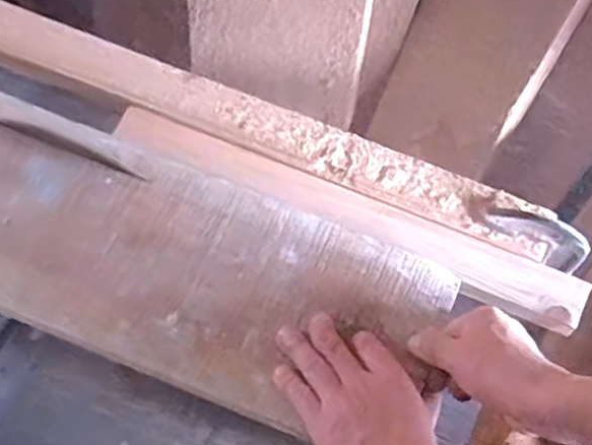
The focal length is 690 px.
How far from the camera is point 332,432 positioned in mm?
484

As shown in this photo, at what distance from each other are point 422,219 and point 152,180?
24.0 centimetres

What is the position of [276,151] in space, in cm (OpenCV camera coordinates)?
(-1.6, -6.4, 64.8)

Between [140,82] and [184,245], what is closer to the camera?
[184,245]

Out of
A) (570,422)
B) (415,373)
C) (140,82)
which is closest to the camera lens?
(570,422)

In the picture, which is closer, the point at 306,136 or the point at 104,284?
the point at 104,284

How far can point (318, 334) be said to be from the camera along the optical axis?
54.2 cm

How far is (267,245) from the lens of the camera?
0.596 m

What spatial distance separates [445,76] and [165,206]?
414mm

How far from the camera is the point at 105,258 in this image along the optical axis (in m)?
0.588

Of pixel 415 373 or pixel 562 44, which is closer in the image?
pixel 415 373

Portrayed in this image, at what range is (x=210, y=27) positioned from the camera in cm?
92.9

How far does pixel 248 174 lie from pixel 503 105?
0.377 m

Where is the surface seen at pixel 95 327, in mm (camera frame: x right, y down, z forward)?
(-158, 85, 569)

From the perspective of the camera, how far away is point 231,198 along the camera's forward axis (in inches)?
24.11

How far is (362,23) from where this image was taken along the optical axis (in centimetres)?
83.4

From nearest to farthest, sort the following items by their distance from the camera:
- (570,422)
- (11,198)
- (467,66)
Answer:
(570,422)
(11,198)
(467,66)

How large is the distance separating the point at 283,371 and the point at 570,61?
506mm

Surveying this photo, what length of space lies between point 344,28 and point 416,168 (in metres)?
0.289

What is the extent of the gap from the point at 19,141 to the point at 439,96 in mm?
481

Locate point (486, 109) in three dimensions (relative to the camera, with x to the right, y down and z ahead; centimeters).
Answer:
(24.1, -14.2, 85.9)

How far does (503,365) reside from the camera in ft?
1.566

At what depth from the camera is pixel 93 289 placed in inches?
22.77
